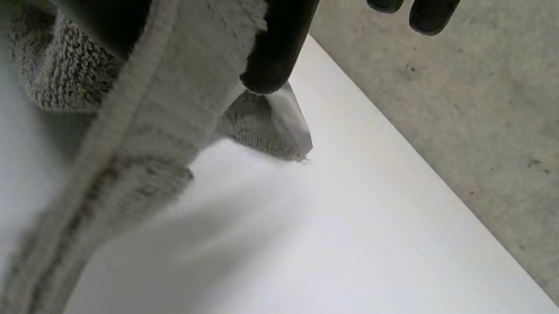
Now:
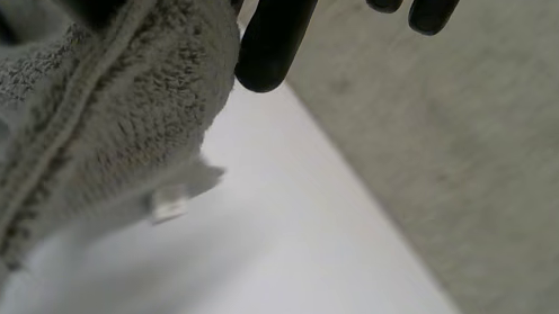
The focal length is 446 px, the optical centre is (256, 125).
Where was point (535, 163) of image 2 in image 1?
out of view
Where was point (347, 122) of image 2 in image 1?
[419, 110]
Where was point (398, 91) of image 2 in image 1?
[476, 72]
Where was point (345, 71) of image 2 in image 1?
[413, 55]
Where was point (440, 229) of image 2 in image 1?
[535, 219]
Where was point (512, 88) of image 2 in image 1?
out of view
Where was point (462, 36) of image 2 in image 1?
[548, 5]
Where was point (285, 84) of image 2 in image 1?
[346, 76]
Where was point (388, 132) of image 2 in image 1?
[466, 117]
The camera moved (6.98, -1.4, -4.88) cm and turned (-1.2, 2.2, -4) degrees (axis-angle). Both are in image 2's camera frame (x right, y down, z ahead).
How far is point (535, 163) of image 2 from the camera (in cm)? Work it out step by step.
Same point in image 1: out of view, so can't triangulate
Depth by eye ~ 58.8 cm
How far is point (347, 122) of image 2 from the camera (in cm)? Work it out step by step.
Same point in image 1: (419, 110)
Lens distortion: small
With the camera's turn undone = (419, 110) rotated by (1.2, -2.2, 4) degrees = (401, 112)
Disparity in x = 401 - 347 = 54 px
Pixels from centre = 401 - 256 = 145 px
Depth = (focal length * move right - pixels from centre * move ahead) / disparity = (446 * 6.98 - 145 * (-4.88)) / 54 = (3113.08 - (-707.6)) / 54 = 3820.68 / 54 = 70.8 cm
